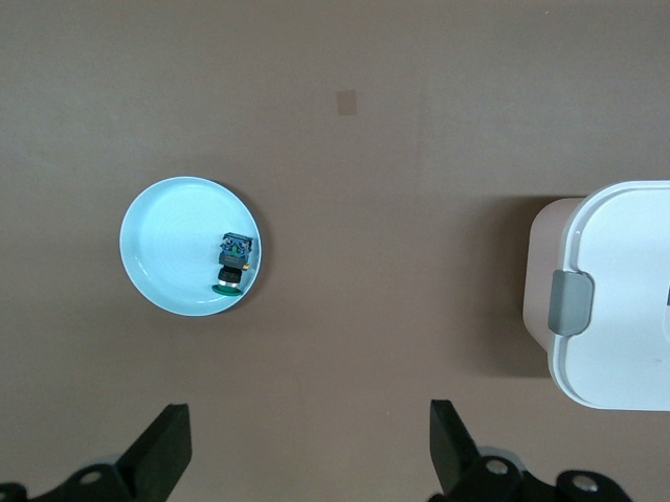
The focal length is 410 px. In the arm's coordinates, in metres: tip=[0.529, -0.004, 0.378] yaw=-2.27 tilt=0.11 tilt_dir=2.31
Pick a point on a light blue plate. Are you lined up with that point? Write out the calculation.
Light blue plate: at (169, 241)
Spot straight below the gripper: (334, 244)
Error right in the image ≈ -0.222 m
Error up in the image ≈ 0.009 m
Image right, in the arm's axes = (cos(yaw), sin(yaw)) = (cos(-2.27), sin(-2.27)) = (-0.644, -0.765)
Image up, in the arm's axes = (-sin(yaw), cos(yaw)) = (0.765, -0.644)
Move = error right × image right + error up × image up = -0.222 × (-0.644, -0.765) + 0.009 × (0.765, -0.644) = (0.150, 0.164) m
New position = tip + move = (0.529, -0.004) + (0.150, 0.164) = (0.679, 0.160) m
Length of the move = √(0.150² + 0.164²) = 0.222 m
Lined up (within 0.02 m)? 0.222 ≥ 0.02, so no
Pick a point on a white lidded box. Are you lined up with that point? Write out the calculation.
White lidded box: at (617, 294)
Spot straight below the gripper: (334, 244)
Error right in the image ≈ 0.275 m
Error up in the image ≈ -0.025 m
Image right, in the arm's axes = (cos(yaw), sin(yaw)) = (cos(-2.27), sin(-2.27)) = (-0.644, -0.765)
Image up, in the arm's axes = (-sin(yaw), cos(yaw)) = (0.765, -0.644)
Move = error right × image right + error up × image up = 0.275 × (-0.644, -0.765) + (-0.025) × (0.765, -0.644) = (-0.196, -0.194) m
New position = tip + move = (0.529, -0.004) + (-0.196, -0.194) = (0.333, -0.198) m
Length of the move = √((-0.196)² + (-0.194)²) = 0.276 m
Lined up (within 0.02 m)? 0.276 ≥ 0.02, so no
